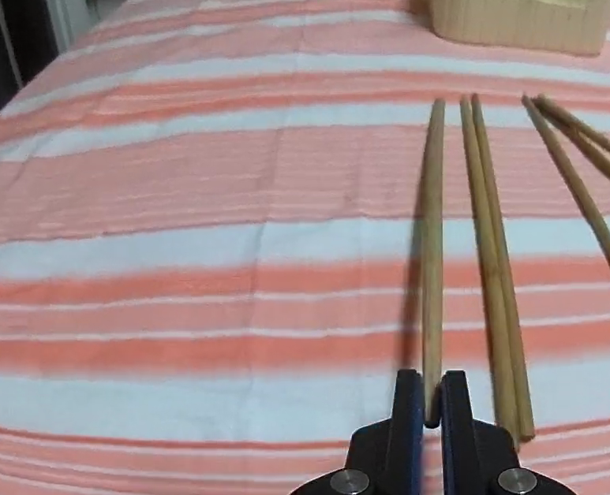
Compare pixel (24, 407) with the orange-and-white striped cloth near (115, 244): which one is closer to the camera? pixel (24, 407)
